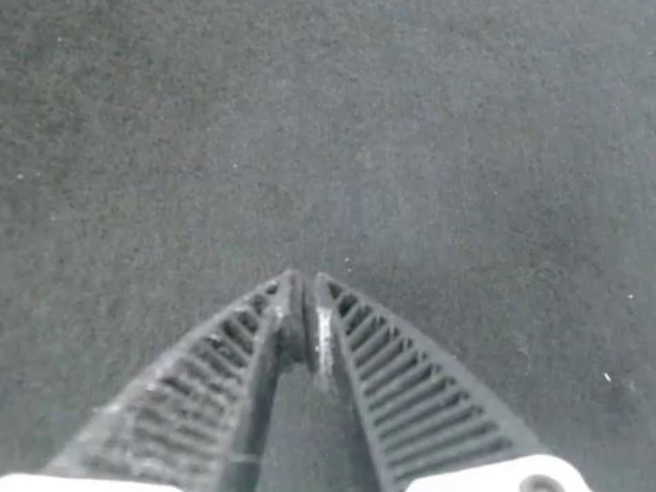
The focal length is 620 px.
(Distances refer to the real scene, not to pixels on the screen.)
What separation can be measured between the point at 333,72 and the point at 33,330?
99 millimetres

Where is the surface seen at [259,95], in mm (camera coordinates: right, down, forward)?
(-19, -41, 167)

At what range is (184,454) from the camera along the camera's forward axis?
0.286 feet

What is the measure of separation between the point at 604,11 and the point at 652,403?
121 mm

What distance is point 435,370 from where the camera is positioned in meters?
0.10

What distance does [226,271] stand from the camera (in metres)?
0.15

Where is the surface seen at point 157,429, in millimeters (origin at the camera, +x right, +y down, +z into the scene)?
(-24, 25, 90)

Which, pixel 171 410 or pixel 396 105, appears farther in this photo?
pixel 396 105

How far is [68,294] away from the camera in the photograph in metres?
0.14

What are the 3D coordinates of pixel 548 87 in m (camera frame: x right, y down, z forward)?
(0.066, -0.048, 0.182)

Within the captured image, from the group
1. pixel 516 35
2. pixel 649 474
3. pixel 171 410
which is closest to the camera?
pixel 171 410

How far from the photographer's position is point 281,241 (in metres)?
0.16

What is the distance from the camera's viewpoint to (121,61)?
164 mm

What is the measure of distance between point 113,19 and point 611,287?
0.15m

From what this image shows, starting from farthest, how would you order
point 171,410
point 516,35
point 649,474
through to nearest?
point 516,35 > point 649,474 > point 171,410

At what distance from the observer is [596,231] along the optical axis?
17.1cm

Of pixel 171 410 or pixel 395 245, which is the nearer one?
pixel 171 410

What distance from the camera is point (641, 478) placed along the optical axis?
15.2 cm

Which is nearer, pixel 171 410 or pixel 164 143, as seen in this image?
pixel 171 410

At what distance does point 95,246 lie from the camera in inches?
5.88

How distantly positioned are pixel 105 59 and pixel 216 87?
29 mm

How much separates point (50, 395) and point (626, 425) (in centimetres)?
13.5

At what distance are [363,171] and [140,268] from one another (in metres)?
0.06
